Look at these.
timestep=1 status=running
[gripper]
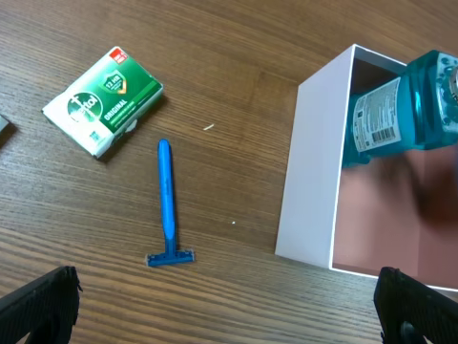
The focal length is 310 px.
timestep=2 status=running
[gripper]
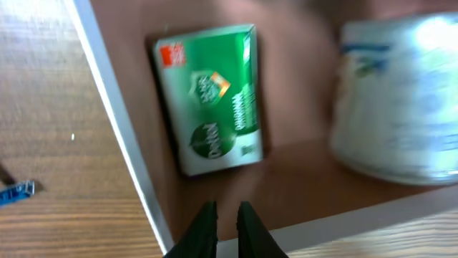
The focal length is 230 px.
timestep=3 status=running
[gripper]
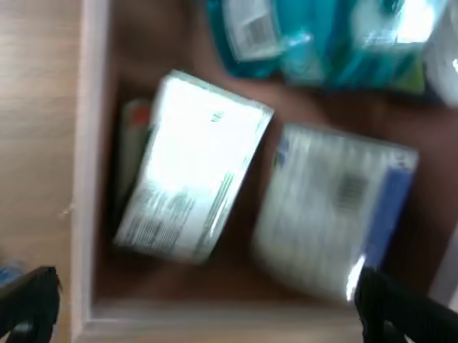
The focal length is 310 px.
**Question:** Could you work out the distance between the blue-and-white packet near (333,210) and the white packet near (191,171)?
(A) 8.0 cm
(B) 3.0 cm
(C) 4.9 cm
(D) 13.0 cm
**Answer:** (A)

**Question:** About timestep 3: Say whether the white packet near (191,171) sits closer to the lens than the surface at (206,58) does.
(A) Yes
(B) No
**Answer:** (A)

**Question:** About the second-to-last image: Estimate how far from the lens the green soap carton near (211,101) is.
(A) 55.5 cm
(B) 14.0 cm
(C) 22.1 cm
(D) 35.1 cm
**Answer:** (B)

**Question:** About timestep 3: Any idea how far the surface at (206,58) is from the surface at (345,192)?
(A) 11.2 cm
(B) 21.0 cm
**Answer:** (A)

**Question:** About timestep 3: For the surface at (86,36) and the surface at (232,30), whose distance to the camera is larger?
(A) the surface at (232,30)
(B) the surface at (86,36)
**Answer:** (B)

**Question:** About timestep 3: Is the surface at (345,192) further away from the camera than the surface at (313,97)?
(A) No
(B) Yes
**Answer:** (A)

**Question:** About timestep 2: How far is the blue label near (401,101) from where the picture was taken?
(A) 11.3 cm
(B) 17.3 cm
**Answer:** (A)

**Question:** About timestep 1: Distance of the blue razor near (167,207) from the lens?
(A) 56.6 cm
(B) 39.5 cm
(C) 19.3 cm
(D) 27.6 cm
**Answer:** (D)

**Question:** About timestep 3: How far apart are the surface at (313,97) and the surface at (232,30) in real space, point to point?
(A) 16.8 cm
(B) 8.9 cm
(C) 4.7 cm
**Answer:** (B)

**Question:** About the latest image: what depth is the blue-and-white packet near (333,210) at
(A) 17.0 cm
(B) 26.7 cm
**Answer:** (A)

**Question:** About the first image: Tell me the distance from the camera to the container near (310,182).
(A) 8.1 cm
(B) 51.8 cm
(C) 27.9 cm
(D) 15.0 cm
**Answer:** (C)

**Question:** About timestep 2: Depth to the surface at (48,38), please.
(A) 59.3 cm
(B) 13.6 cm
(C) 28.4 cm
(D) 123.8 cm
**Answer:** (B)

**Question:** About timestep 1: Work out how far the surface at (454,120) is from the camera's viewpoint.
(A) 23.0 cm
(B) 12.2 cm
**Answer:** (A)

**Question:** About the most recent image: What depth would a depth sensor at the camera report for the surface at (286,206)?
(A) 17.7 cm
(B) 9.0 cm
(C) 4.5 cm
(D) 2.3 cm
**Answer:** (A)

